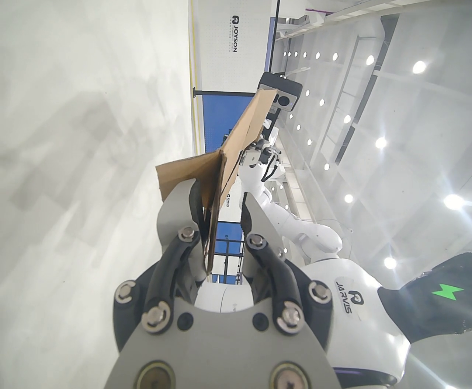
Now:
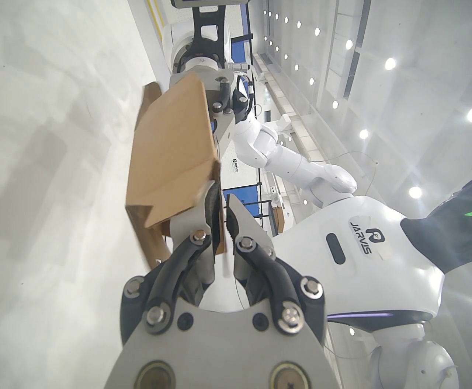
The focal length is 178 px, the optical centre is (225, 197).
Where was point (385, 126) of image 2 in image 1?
[368, 195]
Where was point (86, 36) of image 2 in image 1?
[157, 78]
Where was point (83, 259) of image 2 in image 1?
[106, 269]
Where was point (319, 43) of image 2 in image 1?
[322, 112]
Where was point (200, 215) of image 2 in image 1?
moved
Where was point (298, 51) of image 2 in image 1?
[302, 114]
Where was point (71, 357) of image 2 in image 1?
[74, 365]
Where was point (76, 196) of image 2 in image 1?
[117, 210]
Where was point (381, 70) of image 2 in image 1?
[372, 146]
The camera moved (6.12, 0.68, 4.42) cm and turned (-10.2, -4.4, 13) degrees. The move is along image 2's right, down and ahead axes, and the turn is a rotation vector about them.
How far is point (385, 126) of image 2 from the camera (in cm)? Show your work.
Match in image 1: (368, 195)
Lens distortion: too large to triangulate
Depth ~ 340.9 cm
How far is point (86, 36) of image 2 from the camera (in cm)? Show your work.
Match in image 1: (157, 78)
Lens distortion: too large to triangulate
Depth ~ 25.6 cm
